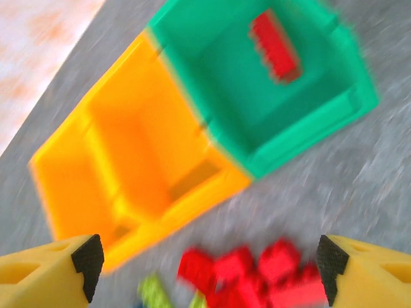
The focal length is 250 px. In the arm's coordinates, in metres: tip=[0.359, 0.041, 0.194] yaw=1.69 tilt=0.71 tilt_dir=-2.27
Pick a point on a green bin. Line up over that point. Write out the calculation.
Green bin: pixel (302, 138)
Going straight down, the gripper lands at: (301, 194)
Error right in the picture ~ 0.009 m
Error up in the picture ~ 0.051 m
Picture right, in the arm's axes = (cos(yaw), sin(yaw)) = (cos(1.69), sin(1.69)) = (-0.119, 0.993)
Picture up, in the arm's axes = (-sin(yaw), cos(yaw)) = (-0.993, -0.119)
Move = error right * picture right + error up * picture up = 0.009 * (-0.119, 0.993) + 0.051 * (-0.993, -0.119) = (-0.052, 0.003) m
Goal = tip + move = (0.359, 0.041) + (-0.052, 0.003) = (0.307, 0.044) m
Distance to move = sqrt((-0.052)**2 + 0.003**2) = 0.052 m
Lined up before the move (within 0.02 m)? 0.052 >= 0.02, so no
